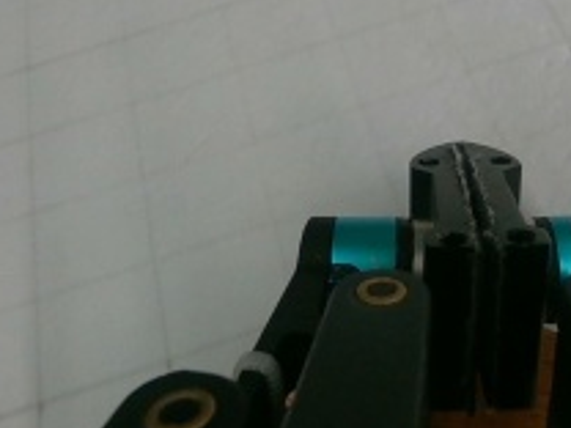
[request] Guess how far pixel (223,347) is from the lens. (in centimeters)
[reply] 11.1 cm.
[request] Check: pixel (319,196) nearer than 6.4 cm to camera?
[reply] No.
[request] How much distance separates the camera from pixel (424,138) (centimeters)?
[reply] 11.7 cm.
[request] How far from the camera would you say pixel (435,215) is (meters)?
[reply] 0.076 m.
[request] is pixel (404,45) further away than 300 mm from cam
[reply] No.
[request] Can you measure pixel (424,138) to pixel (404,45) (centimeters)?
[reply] 2.4 cm.
